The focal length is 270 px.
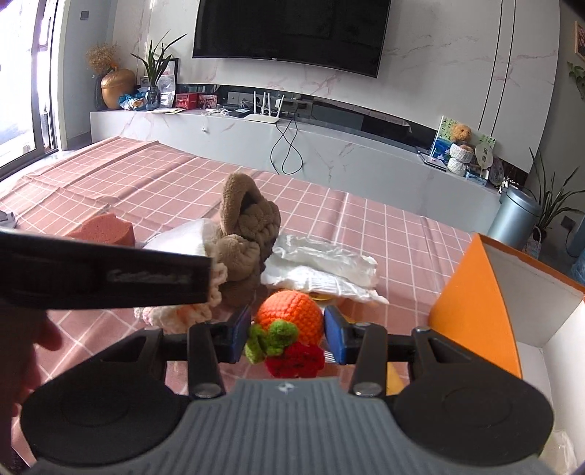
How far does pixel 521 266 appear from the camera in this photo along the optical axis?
0.209 metres

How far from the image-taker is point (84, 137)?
189.7 centimetres

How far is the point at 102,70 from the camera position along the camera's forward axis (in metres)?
1.540

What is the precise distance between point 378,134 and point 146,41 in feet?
6.378

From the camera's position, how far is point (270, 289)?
0.803 feet

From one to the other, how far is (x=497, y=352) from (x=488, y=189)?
153.1cm

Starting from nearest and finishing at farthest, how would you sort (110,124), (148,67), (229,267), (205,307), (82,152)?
(205,307) → (229,267) → (82,152) → (148,67) → (110,124)

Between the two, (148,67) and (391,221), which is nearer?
(391,221)

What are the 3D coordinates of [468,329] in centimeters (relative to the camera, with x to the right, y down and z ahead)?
(14.0, 6.5, 17.3)

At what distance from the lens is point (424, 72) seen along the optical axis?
3.941ft

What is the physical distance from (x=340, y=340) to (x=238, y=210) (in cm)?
18.8

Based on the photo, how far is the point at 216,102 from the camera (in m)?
1.680

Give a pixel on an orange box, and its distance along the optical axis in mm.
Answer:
(475, 292), 184 mm

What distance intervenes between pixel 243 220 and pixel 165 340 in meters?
0.189

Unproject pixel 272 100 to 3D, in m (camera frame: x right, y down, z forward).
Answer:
(-0.102, -0.909, 1.534)

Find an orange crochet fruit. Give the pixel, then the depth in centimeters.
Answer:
(288,312), 12.3 centimeters

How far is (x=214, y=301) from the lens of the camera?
207 mm

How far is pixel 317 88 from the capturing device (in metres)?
1.461

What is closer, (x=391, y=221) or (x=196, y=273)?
(x=196, y=273)
